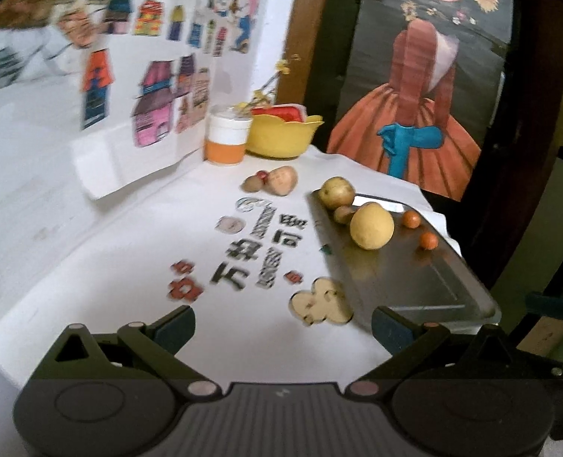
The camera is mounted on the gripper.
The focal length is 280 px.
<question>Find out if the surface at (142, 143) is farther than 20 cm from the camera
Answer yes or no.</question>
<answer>yes</answer>
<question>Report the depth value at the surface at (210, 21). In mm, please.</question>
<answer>approximately 351 mm</answer>
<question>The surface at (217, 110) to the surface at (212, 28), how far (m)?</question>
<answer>approximately 0.163 m</answer>
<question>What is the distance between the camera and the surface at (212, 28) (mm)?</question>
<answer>approximately 371 mm</answer>
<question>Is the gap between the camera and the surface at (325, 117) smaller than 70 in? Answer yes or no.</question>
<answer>yes</answer>
